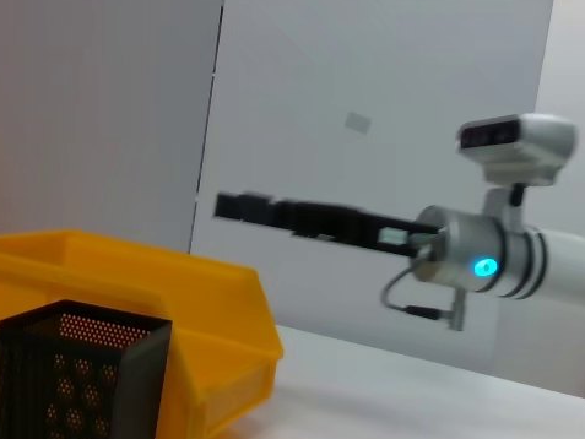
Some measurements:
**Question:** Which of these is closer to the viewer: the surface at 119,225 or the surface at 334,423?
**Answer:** The surface at 334,423.

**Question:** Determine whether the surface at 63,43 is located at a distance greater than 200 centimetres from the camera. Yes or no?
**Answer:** No.

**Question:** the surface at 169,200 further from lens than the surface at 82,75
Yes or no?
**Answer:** Yes.

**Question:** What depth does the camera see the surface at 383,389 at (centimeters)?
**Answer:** 74.3 centimetres.

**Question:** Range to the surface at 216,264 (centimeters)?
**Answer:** 60.8 centimetres.

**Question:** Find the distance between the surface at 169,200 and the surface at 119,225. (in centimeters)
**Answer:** 10.5 centimetres.

